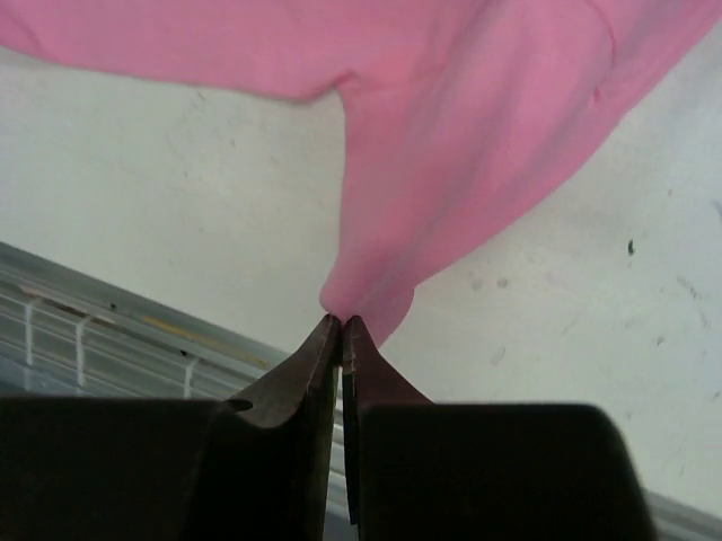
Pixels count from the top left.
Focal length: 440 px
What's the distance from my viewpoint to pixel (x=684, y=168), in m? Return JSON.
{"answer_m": 0.230}
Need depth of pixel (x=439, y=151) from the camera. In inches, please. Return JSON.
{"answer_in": 8.8}
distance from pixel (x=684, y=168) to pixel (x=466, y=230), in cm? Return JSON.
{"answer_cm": 11.9}
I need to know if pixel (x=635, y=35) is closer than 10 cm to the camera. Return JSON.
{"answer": false}
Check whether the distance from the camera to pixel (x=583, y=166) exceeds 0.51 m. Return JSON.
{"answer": false}
